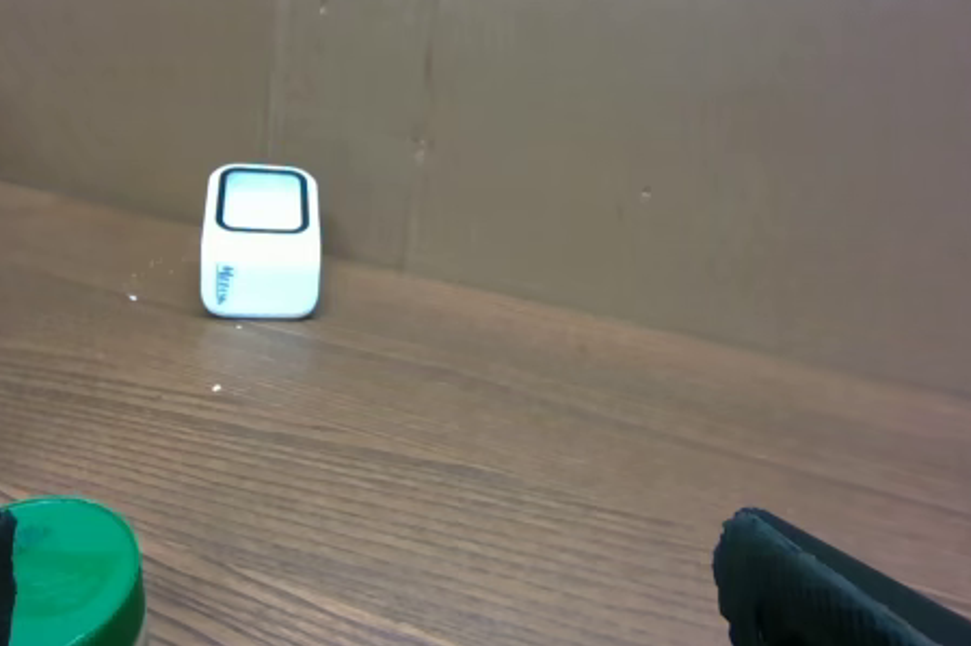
Which side of the fingers is the green cap at <78, 601> on, and how far over? No need to be exact. Tell me briefly.
Maybe 90 mm left.

Looking at this photo, what's the depth of the green cap at <78, 601>? No need to be exact. Tell me briefly.
205 mm, roughly.

Gripper frame: the green cap at <78, 601>'s up/down offset from the tool axis? No need to be exact. Tell me briefly.
99 mm down relative to the gripper axis.

